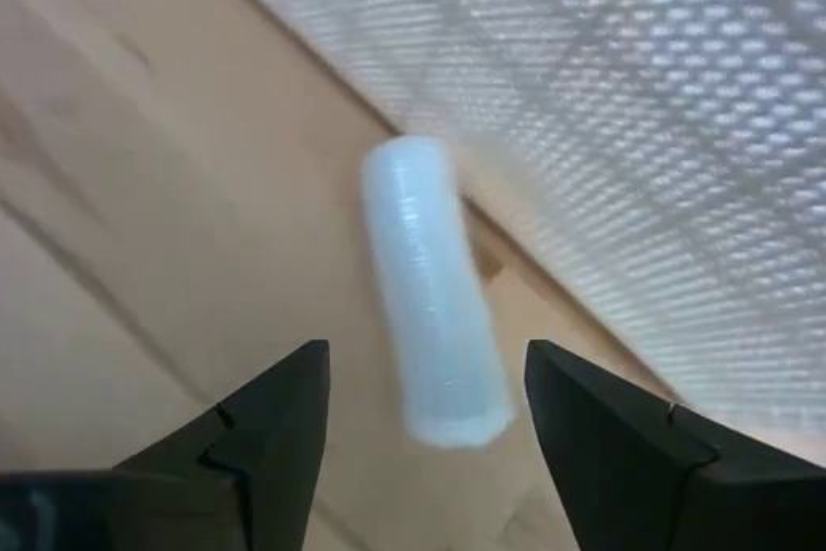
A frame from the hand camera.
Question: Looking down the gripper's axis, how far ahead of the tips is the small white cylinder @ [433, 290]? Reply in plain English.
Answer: Counting only the direction the gripper points, the small white cylinder @ [433, 290] is ahead of the jaw tips by 2.8 centimeters.

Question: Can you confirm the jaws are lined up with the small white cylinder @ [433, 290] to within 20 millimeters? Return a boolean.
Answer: true

